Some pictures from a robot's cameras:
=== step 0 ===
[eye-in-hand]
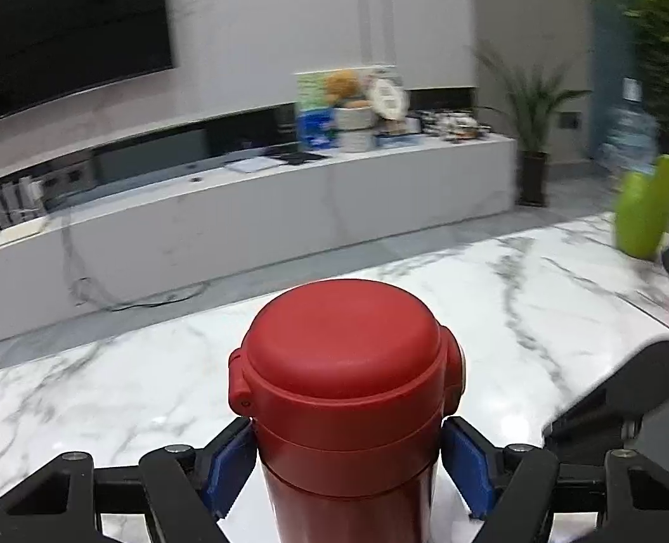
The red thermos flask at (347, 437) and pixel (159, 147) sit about 1.57m from each other.
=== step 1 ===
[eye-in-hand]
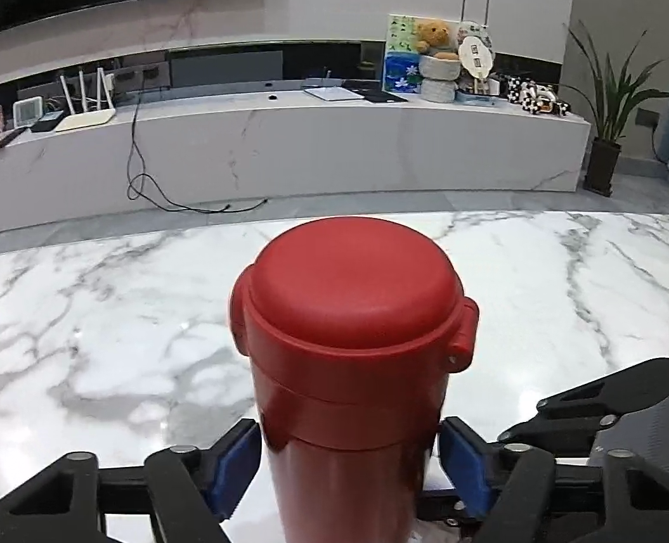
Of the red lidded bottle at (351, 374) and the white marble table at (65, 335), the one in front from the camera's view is the red lidded bottle.
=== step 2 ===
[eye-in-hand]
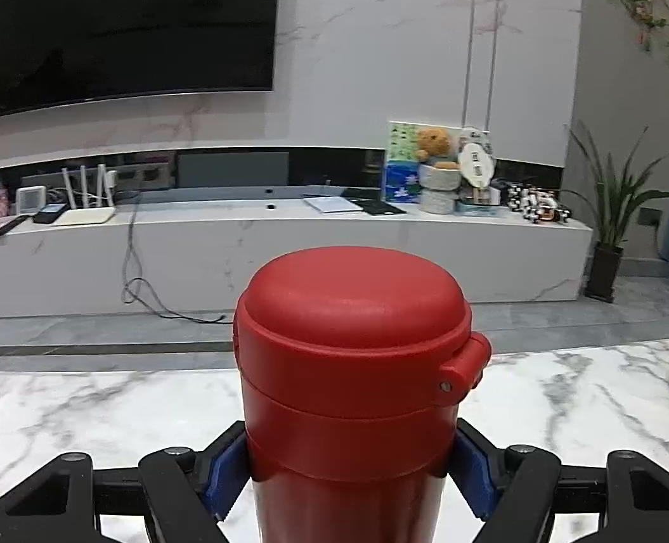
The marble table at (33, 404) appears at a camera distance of 0.39m.
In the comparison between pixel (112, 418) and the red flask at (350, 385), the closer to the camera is the red flask at (350, 385).
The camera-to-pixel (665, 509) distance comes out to 0.07m.
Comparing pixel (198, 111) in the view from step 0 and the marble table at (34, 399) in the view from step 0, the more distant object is pixel (198, 111) in the view from step 0.
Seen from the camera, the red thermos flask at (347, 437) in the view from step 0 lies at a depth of 0.11m.
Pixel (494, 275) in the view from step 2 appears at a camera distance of 1.55m.
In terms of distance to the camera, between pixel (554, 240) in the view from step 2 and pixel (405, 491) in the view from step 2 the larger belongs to pixel (554, 240) in the view from step 2.
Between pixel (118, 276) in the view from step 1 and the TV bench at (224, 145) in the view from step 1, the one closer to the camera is pixel (118, 276) in the view from step 1.
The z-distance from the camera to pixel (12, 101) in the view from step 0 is 1.14m.
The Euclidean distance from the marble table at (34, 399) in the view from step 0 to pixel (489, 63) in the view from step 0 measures 1.88m.
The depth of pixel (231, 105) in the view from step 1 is 1.36m.
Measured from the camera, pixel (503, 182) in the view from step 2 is 1.69m away.
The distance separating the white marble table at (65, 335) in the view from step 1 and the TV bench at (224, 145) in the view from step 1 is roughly 1.10m.
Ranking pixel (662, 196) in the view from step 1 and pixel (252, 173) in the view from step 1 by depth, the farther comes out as pixel (662, 196) in the view from step 1.
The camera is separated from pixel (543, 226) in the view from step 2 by 1.52m.
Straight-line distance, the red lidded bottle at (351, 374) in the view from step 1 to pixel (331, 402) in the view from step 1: 0.01m.
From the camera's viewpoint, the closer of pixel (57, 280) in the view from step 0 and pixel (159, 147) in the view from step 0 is pixel (57, 280) in the view from step 0.
